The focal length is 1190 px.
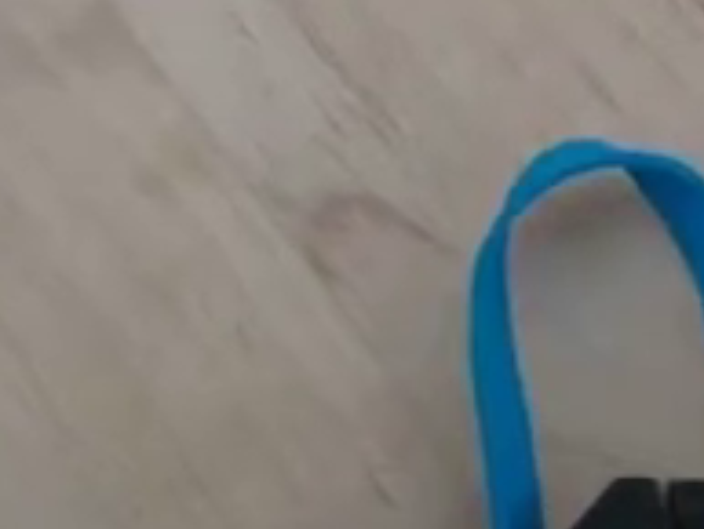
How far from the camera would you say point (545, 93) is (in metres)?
0.098

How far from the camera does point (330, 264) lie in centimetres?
9.9

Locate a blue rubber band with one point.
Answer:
(607,286)

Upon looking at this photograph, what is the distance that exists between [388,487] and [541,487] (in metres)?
0.012

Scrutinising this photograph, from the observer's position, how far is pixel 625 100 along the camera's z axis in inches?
3.79

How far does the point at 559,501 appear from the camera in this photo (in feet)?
0.307

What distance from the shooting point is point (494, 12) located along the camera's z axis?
0.326 feet

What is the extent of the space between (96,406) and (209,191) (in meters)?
0.020

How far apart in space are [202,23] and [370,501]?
0.042 m

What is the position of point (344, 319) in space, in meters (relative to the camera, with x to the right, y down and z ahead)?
(0.000, 0.005, 0.098)

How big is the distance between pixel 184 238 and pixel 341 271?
0.044 feet

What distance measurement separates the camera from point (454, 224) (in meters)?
0.098

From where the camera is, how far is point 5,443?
3.99 inches

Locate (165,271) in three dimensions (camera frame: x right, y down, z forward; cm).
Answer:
(-1.5, 0.1, 10.1)

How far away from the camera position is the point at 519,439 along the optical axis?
94 mm
